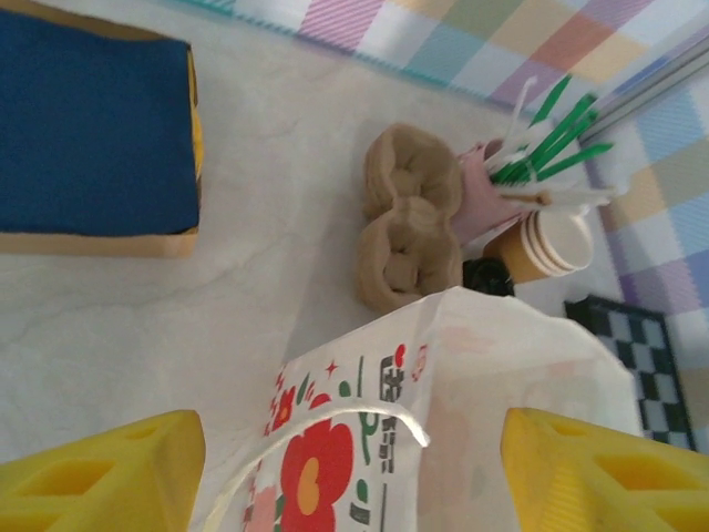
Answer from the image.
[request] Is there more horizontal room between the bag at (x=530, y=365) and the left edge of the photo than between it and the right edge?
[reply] yes
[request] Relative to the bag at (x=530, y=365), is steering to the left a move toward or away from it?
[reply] away from
